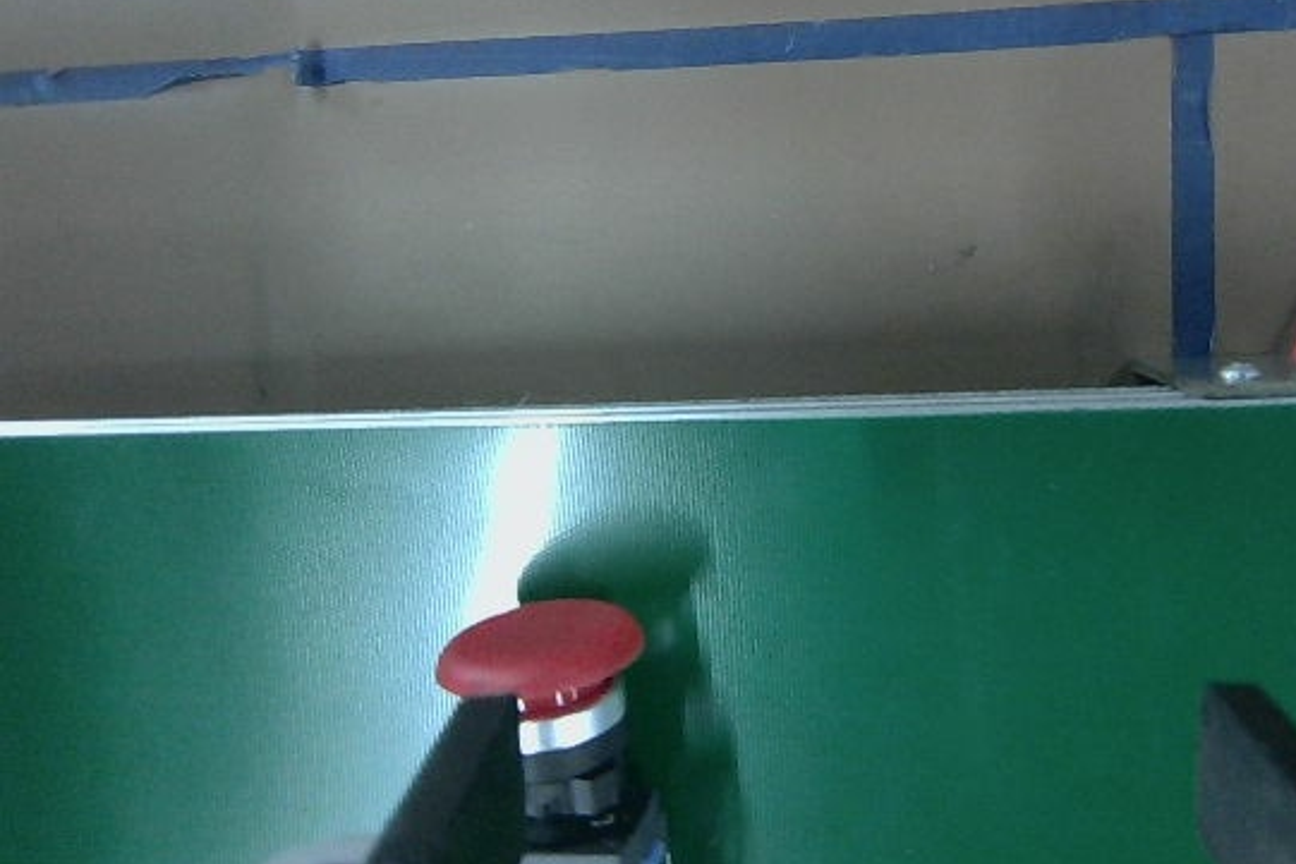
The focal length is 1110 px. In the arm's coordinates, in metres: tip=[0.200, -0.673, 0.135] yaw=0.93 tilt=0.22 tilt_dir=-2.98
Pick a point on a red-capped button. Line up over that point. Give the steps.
Red-capped button: pixel (552, 654)
Where the gripper would land: (881, 614)
Gap right in the image ≈ -0.064 m
Gap up in the image ≈ -0.005 m
Image right, in the arm's axes = (cos(yaw), sin(yaw)) = (cos(0.93), sin(0.93)) = (0.598, 0.802)
Image up, in the arm's axes = (-sin(yaw), cos(yaw)) = (-0.802, 0.598)
Move = gap right · image right + gap up · image up = -0.064 · (0.598, 0.802) + (-0.005) · (-0.802, 0.598) = (-0.034, -0.054) m
Target = tip + move = (0.200, -0.673) + (-0.034, -0.054) = (0.166, -0.727) m
Distance to move = √((-0.034)² + (-0.054)²) = 0.064 m
Lined up already (within 0.02 m)? 0.064 ≥ 0.02, so no
